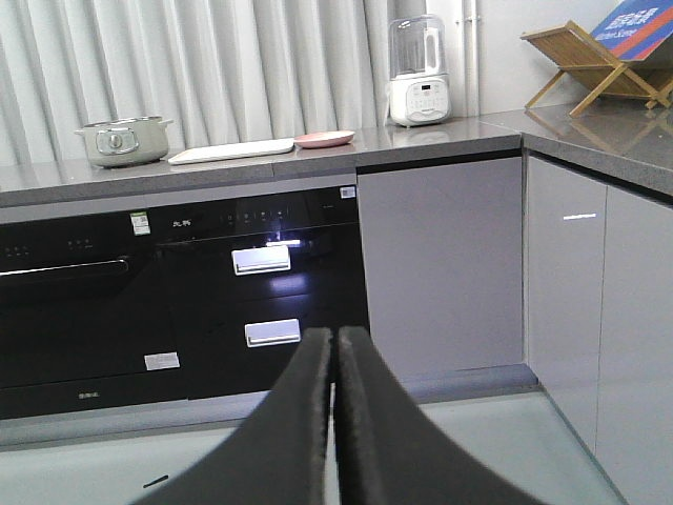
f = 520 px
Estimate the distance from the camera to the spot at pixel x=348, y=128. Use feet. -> 7 feet
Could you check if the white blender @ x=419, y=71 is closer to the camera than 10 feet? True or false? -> True
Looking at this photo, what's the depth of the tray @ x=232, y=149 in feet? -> 6 feet
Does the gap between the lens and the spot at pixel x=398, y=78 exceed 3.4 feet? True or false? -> True
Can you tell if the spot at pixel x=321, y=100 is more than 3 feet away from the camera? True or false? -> True
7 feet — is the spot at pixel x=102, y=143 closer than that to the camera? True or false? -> True
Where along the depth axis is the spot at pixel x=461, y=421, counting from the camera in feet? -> 5 feet
